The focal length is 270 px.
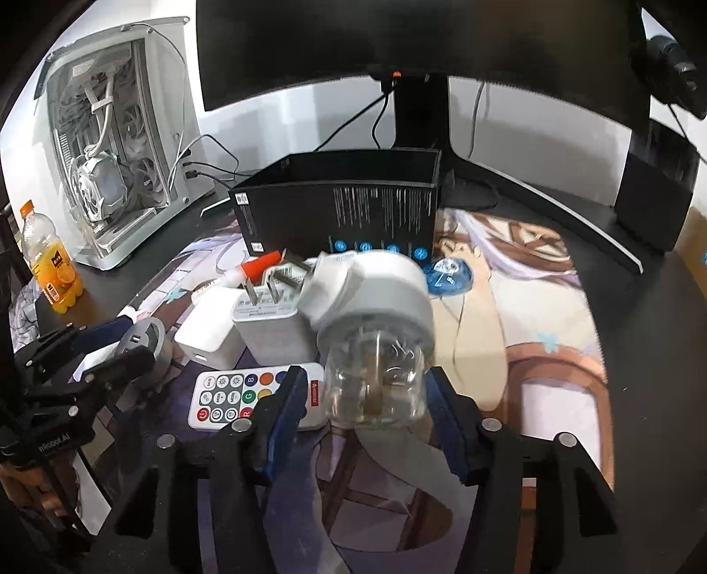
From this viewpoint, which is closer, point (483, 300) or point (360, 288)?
point (360, 288)

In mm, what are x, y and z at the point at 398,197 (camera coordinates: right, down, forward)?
(21, -70, 165)

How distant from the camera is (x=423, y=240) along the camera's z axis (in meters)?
0.185

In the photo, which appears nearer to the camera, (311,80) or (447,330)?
(447,330)

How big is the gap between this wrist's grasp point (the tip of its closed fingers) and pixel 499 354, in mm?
83

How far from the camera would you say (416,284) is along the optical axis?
127 mm

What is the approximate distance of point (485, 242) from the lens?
238mm

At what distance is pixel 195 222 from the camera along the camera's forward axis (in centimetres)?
34.8

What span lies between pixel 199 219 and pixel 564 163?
2.405 feet

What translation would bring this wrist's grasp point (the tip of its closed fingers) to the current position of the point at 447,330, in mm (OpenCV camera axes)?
(51, -21, 38)

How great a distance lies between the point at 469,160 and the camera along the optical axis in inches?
14.40

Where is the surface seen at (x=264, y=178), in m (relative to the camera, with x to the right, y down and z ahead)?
(-0.106, -0.132, 0.244)

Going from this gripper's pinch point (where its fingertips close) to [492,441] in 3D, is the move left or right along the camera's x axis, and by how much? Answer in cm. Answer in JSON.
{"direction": "right", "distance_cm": 3.6}

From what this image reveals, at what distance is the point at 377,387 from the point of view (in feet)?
0.354

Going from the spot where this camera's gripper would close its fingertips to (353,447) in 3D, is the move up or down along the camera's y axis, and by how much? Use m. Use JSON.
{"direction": "down", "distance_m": 0.032}

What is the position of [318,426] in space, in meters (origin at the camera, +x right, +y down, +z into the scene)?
(-0.023, 0.059, 0.123)

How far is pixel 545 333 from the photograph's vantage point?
0.513 feet

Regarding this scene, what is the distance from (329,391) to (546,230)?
0.959ft

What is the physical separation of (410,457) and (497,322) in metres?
0.107

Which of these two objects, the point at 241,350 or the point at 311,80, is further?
the point at 311,80

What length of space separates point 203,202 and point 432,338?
0.501m

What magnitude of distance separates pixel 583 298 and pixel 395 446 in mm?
196

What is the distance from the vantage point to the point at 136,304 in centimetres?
21.6

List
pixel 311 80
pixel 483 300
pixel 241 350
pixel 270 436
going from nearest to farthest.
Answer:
1. pixel 270 436
2. pixel 241 350
3. pixel 483 300
4. pixel 311 80

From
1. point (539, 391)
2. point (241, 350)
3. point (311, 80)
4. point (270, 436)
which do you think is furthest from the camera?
point (311, 80)

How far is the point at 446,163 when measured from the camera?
0.385 m

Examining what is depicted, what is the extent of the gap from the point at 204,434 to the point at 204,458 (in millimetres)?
82
